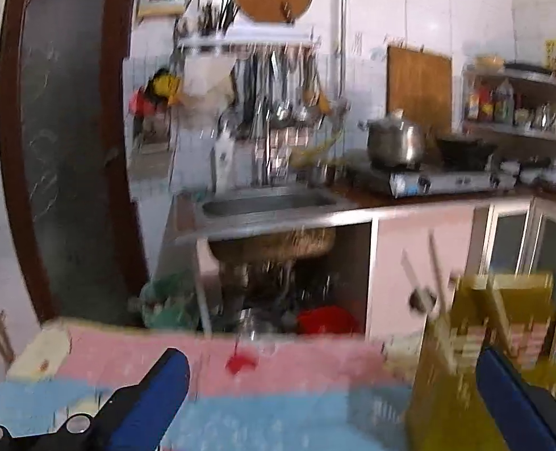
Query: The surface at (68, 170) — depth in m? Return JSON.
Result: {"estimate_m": 1.33}
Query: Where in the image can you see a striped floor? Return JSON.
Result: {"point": null}
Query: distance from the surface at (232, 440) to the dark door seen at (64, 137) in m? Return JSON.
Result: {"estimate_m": 1.45}
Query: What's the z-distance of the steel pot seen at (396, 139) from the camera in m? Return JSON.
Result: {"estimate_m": 1.27}
